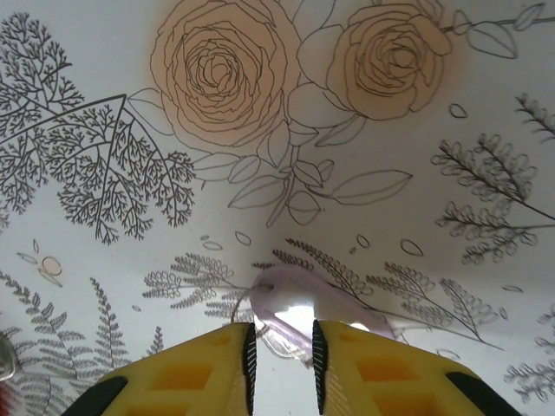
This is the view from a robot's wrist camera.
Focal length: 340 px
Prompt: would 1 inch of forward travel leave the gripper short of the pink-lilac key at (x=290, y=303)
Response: No.

